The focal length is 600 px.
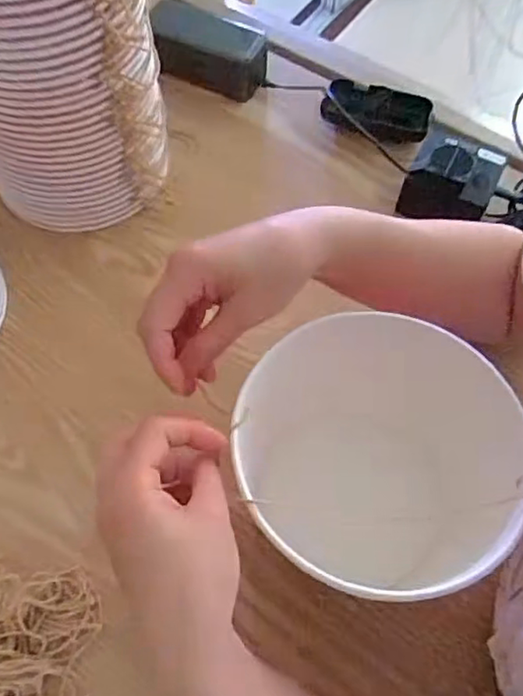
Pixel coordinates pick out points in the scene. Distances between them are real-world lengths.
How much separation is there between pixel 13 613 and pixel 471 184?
494 mm

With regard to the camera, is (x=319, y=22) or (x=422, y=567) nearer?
(x=422, y=567)

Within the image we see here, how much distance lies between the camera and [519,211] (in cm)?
56.3

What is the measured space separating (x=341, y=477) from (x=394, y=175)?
32.4cm

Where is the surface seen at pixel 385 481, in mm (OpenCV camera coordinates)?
(86, 93, 417)

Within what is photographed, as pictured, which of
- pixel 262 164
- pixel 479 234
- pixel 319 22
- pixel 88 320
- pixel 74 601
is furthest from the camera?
pixel 319 22

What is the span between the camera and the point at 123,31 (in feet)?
1.369

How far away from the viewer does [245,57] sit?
626 mm

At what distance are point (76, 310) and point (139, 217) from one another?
10.8 centimetres

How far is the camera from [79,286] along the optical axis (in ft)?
1.714

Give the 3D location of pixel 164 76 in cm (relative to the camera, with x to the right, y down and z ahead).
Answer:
(-10.1, -28.1, 62.9)

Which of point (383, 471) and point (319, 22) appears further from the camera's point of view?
point (319, 22)

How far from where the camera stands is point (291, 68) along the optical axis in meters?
0.637

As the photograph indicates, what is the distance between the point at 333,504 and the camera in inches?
16.14

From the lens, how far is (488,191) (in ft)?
1.792

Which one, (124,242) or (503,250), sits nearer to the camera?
(503,250)

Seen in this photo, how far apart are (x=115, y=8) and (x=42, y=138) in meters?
0.154

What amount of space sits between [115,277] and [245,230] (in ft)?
0.769

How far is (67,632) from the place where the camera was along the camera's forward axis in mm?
378

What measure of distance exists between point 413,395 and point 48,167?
0.373 metres

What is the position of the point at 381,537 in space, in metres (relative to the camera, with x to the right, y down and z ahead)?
(0.082, 0.130, 0.409)

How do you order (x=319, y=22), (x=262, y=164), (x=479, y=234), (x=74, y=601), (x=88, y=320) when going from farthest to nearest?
1. (x=319, y=22)
2. (x=262, y=164)
3. (x=88, y=320)
4. (x=479, y=234)
5. (x=74, y=601)

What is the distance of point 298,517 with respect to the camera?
0.403 meters
